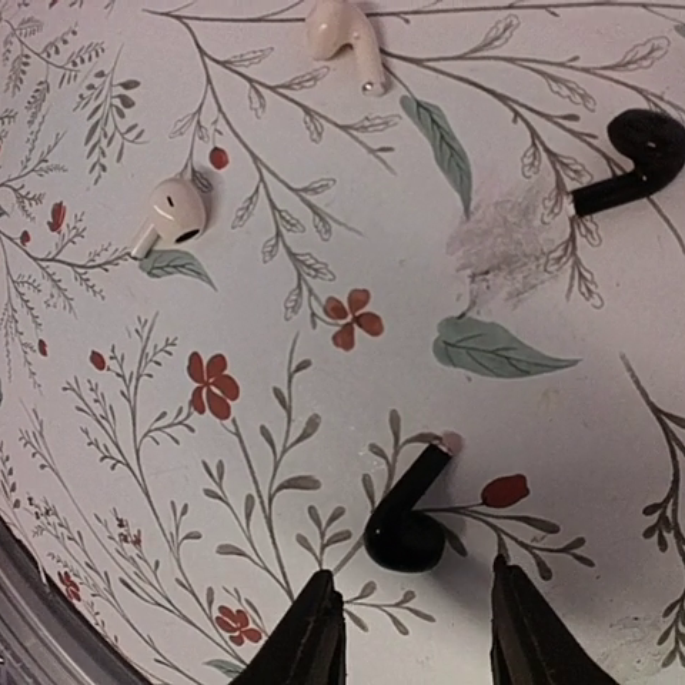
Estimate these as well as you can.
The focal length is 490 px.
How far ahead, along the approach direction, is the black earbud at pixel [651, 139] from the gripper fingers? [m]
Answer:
0.034 metres
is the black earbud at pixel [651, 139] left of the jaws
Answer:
no
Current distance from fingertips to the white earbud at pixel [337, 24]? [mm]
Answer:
133 millimetres
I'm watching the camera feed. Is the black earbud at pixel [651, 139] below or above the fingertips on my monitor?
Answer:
above
